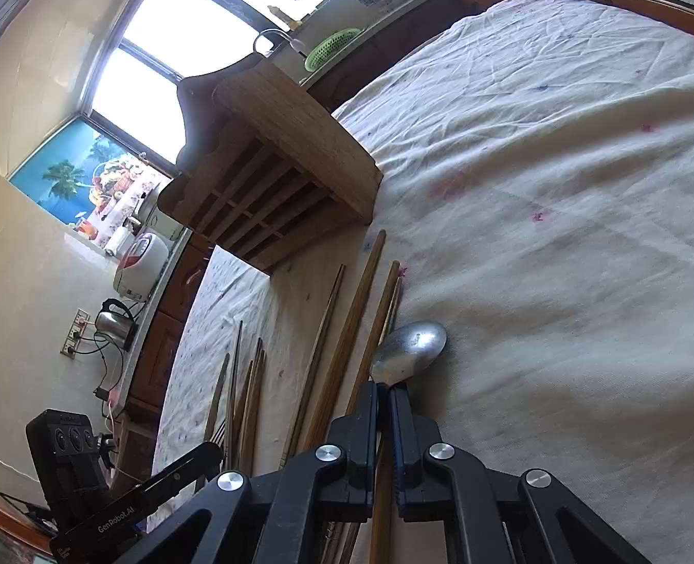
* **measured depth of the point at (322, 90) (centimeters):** 110.5
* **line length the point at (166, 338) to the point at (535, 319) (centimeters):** 124.7
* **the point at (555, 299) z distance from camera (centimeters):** 9.4
